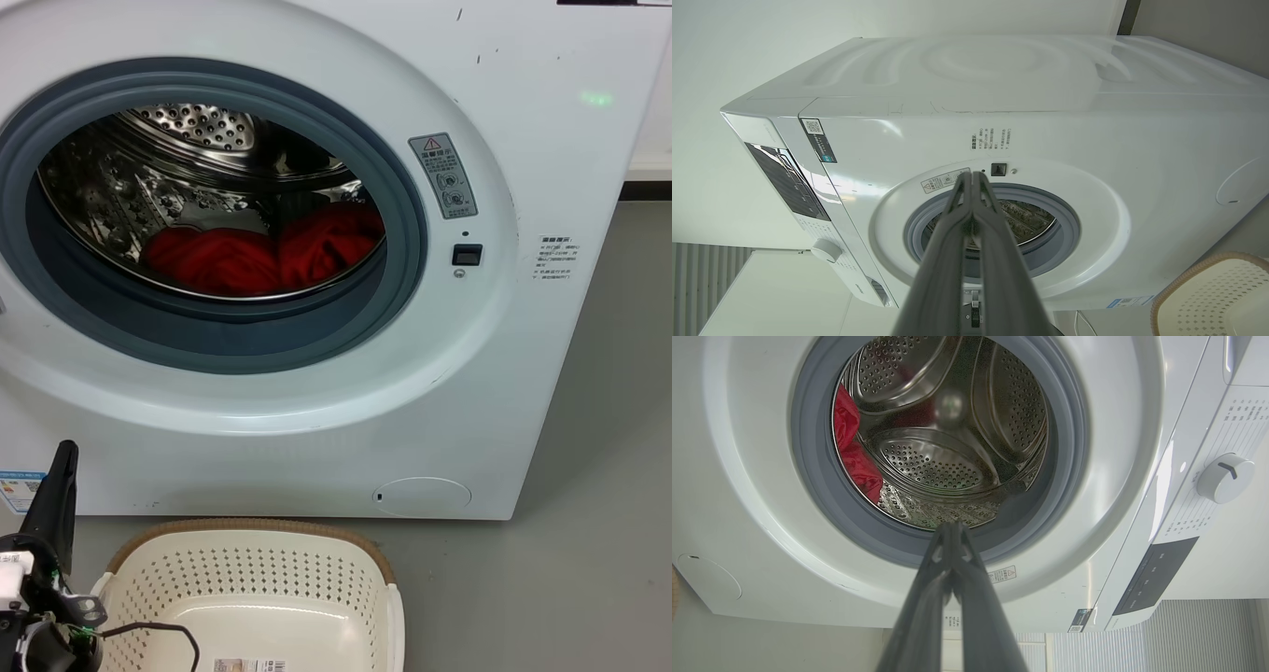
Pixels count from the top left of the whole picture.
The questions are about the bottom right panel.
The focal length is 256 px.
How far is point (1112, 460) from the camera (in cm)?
29.2
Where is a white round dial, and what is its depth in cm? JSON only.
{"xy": [1225, 478], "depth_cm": 26.9}
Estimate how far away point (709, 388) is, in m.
0.26
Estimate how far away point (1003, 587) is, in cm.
41.3
